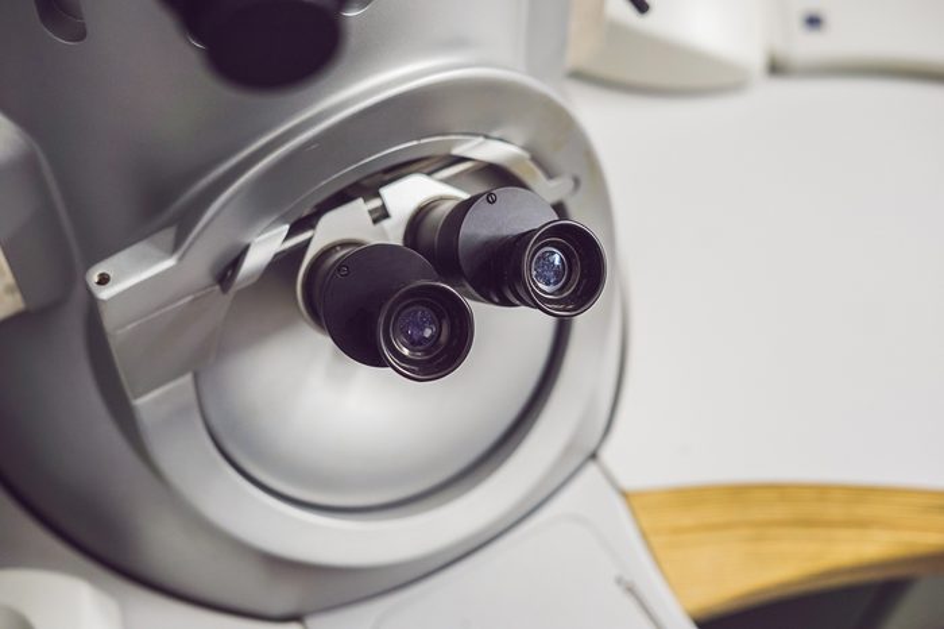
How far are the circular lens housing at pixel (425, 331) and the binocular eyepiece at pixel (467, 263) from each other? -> ~0.040 m.
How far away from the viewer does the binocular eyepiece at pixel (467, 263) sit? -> ~0.634 m.
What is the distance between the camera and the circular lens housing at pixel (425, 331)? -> ~0.613 m.
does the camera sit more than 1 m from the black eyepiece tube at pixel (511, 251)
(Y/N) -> N.
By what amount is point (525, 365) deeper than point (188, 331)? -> ~0.116 m.
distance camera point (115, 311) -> ~0.621 m.
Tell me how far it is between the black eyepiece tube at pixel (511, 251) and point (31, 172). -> ~0.205 m.
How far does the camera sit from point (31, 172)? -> ~0.611 m.
